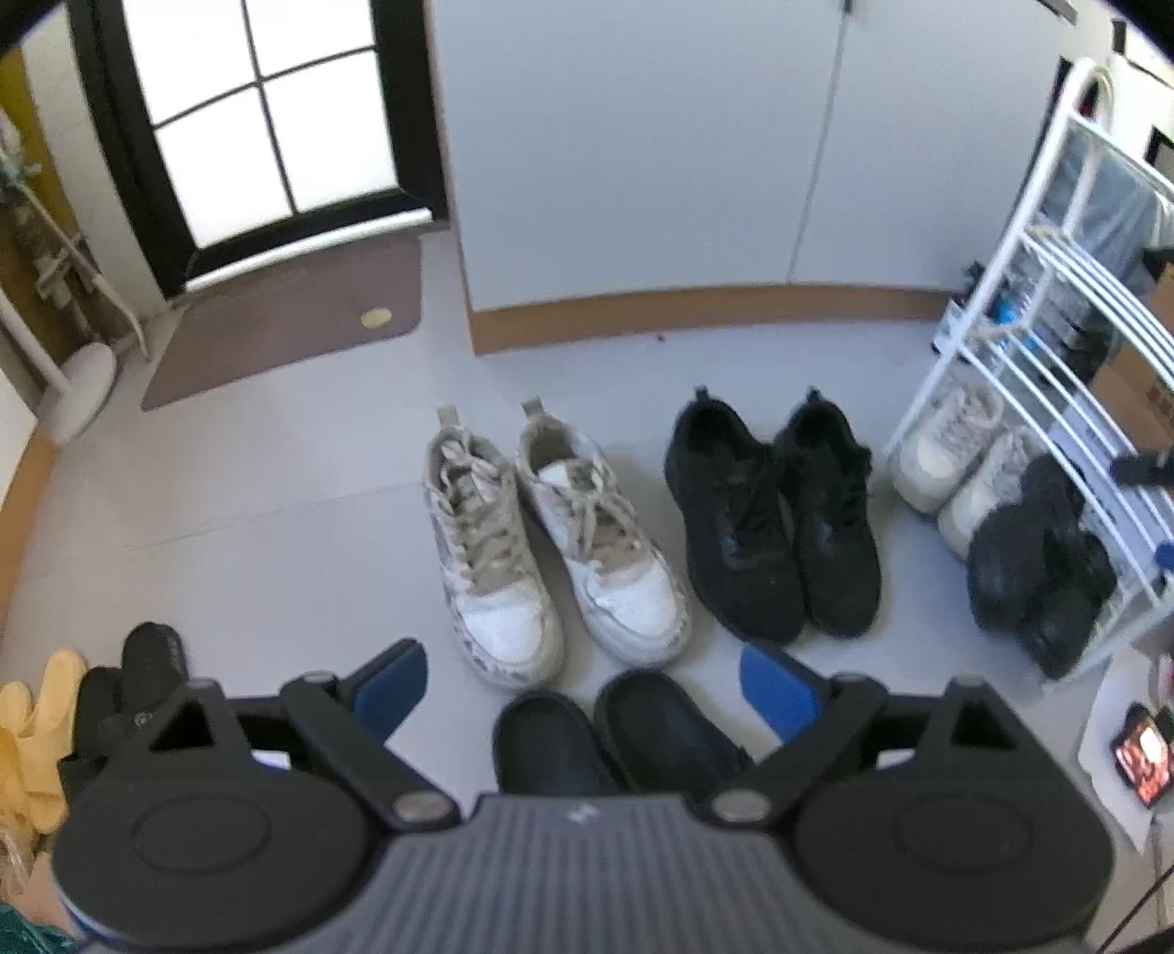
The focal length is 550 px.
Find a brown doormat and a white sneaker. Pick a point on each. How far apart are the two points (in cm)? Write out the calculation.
Brown doormat: pixel (299, 310), depth ≈ 86.4 cm
White sneaker: pixel (633, 604), depth ≈ 49.1 cm
Difference across the image ≈ 74.2 cm
Depth difference = 86.4 − 49.1 = 37.3 cm
Total distance = √(difference across the image² + depth difference²) = √(74.2² + 37.3²) = 83.0 cm
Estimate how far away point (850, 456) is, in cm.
57.0
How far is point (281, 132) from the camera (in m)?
0.74
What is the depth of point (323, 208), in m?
0.91
